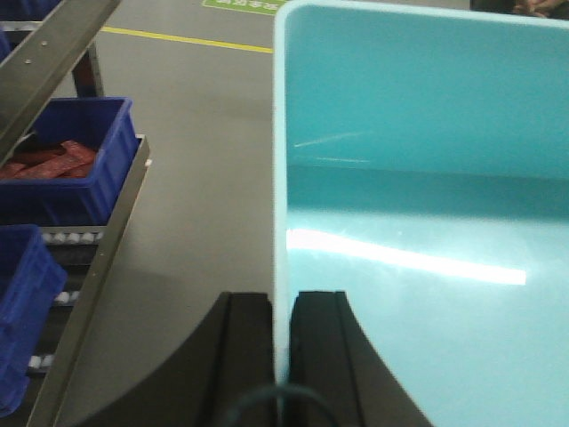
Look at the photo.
[INFO] pixel (476,148) z distance from camera: 0.233 meters
[INFO] depth of pixel (494,159): 0.241 meters
[INFO] Euclidean the blue bin at (418,205)–pixel (116,283): 1.100 meters
[INFO] pixel (133,276) z-depth: 1.172 meters
[INFO] measured depth of the blue bin at (418,205): 0.250 meters
[INFO] d(pixel (448,286), pixel (546,98)): 0.107 meters
[INFO] distance between pixel (476,148) and pixel (364,398): 0.190 meters
